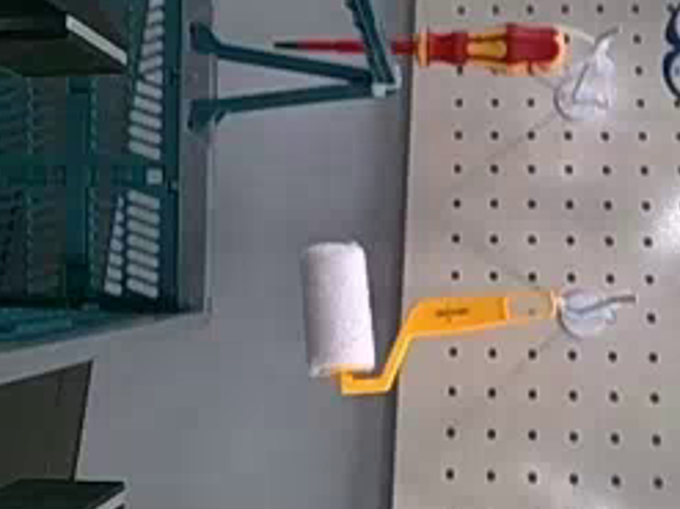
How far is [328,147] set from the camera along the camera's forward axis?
1.743ft

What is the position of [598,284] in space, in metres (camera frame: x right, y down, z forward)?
(0.194, 0.022, 0.426)

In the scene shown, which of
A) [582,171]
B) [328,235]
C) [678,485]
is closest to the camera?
[678,485]

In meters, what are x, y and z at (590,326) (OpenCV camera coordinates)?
(0.184, 0.052, 0.417)

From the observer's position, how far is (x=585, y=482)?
15.43 inches

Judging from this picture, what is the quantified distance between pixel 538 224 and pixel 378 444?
0.210 m

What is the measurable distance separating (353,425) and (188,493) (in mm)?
140

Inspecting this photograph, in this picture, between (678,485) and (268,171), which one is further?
(268,171)

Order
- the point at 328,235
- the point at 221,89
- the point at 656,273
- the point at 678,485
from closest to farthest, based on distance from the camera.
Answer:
the point at 678,485, the point at 656,273, the point at 328,235, the point at 221,89

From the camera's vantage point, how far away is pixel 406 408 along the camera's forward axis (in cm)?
42.9

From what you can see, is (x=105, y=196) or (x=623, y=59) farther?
(x=623, y=59)

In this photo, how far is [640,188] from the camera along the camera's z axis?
1.438 feet

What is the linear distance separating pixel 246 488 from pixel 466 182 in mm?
294

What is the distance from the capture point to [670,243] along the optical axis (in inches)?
16.66

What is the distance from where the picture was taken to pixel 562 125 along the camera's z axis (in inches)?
18.24

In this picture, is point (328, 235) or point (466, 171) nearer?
point (466, 171)

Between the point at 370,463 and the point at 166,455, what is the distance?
164mm

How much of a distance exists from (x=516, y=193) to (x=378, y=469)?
239mm

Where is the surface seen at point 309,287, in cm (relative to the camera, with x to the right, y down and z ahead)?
(-1.8, 2.1, 37.6)

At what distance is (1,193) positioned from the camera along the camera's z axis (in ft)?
1.291

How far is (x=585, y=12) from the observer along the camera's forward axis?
48.6 cm

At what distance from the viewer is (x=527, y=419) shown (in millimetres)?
410

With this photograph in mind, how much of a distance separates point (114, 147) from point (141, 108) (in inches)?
1.13
